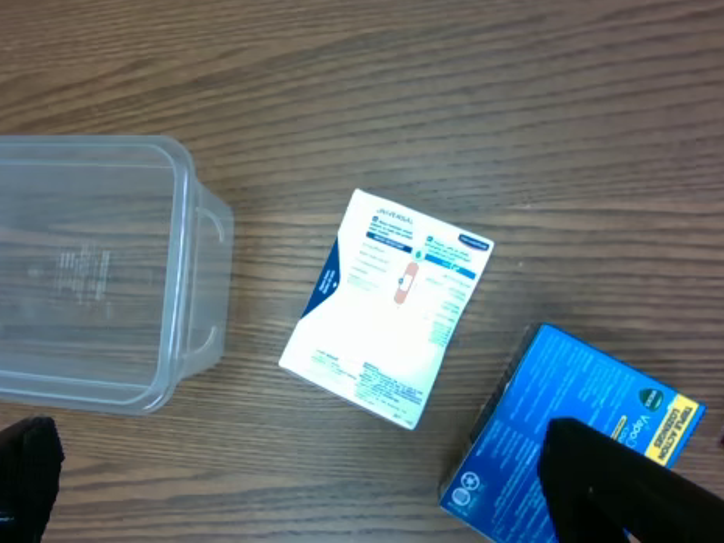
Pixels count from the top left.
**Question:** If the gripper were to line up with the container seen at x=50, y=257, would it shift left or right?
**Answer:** That's left.

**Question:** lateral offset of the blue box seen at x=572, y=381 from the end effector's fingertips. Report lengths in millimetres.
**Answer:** Probably 140 mm right.

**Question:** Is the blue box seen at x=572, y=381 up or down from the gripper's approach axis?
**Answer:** In the gripper frame, the vertical direction toward the blue box seen at x=572, y=381 is down.

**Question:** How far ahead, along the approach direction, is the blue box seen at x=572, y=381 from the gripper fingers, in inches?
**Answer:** Around 5.3 in forward.

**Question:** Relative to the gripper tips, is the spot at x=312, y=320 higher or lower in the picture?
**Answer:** In the picture, the spot at x=312, y=320 appears higher than the gripper tips.

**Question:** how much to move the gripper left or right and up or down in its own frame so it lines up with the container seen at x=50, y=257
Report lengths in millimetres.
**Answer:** The gripper should go 177 mm left and 78 mm down.

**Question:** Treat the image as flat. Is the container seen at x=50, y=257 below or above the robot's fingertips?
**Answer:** The container seen at x=50, y=257 appears above the robot's fingertips in the image.

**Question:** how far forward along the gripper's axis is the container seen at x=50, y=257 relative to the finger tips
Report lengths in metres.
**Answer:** Around 0.258 m to go.

